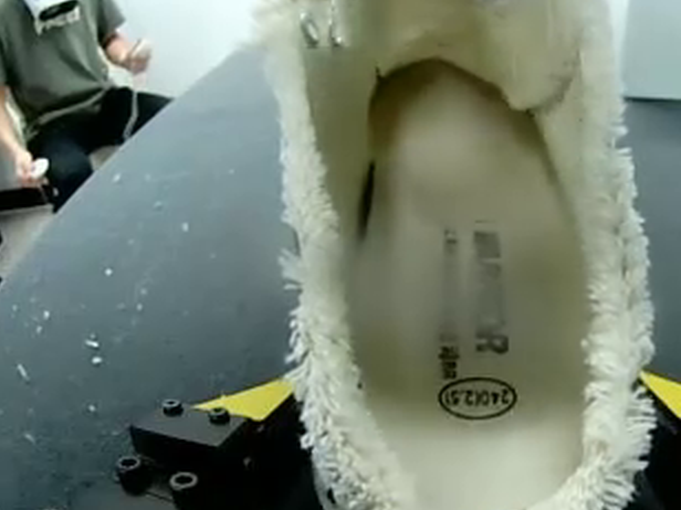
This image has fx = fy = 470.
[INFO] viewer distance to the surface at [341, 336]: 8.8cm
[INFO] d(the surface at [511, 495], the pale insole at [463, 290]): 6.1cm
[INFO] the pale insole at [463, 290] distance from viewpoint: 12.6cm
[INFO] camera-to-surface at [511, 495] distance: 7.7cm
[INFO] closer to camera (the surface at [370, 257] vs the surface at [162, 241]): the surface at [370, 257]
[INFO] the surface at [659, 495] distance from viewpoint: 7.4cm
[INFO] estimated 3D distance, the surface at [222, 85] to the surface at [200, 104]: 4.9cm
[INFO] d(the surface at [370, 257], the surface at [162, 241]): 11.7cm
